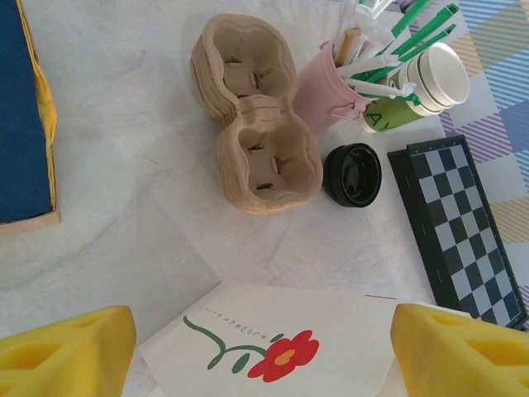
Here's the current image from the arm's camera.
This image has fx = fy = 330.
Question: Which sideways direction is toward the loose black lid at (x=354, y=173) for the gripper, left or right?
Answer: right

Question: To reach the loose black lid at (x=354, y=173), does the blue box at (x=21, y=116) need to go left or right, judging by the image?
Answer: right

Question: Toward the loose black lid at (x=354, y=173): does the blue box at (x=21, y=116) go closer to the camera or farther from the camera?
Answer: farther

